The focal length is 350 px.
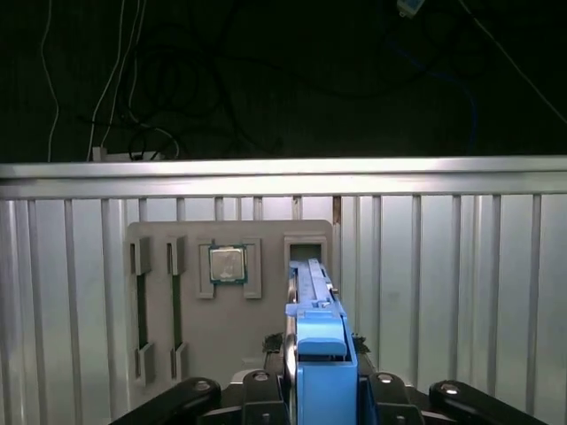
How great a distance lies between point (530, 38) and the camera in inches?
44.39

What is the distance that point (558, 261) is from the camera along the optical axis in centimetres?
34.9

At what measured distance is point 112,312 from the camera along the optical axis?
0.367 meters

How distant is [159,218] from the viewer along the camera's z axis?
35.8 cm

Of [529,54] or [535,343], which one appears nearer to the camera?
[535,343]

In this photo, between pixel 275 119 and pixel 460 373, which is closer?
pixel 460 373

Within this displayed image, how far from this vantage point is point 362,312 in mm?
358

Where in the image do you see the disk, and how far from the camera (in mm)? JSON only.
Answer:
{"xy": [317, 349], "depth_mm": 123}

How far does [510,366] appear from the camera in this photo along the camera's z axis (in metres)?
0.356

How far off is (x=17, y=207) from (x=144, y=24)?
1.050m

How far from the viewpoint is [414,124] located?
45.78 inches

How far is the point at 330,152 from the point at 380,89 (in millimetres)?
265

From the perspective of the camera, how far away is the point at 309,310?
148 millimetres

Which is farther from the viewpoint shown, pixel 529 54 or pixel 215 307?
pixel 529 54

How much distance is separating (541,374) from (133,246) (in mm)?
431

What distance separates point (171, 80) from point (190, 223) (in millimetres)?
995

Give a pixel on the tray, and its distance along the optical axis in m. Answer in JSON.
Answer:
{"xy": [167, 311], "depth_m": 0.354}

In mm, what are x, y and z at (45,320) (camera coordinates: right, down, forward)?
(-254, 111, 371)

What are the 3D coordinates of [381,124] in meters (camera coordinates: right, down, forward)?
(0.327, -0.308, 1.165)
